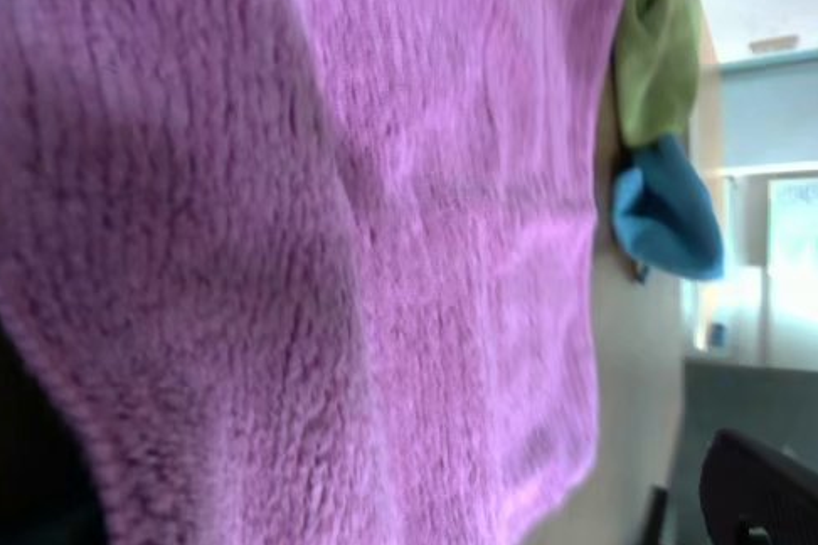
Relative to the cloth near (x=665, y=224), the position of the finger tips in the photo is lower.
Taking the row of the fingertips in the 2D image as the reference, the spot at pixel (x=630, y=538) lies below it.
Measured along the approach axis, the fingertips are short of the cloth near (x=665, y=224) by 31.4 cm.
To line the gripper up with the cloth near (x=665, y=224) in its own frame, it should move 16.6 cm right and 8.6 cm down.
